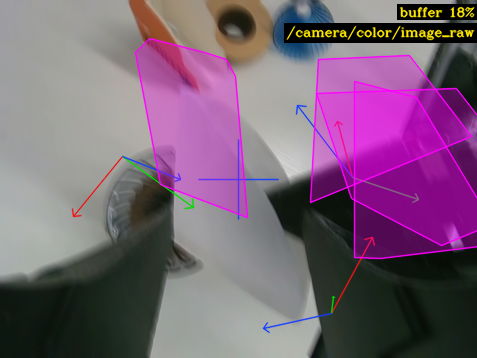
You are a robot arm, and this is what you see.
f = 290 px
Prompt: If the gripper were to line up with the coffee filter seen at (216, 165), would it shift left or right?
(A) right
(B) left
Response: B

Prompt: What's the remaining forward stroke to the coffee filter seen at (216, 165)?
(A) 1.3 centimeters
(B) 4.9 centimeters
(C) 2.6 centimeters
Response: C

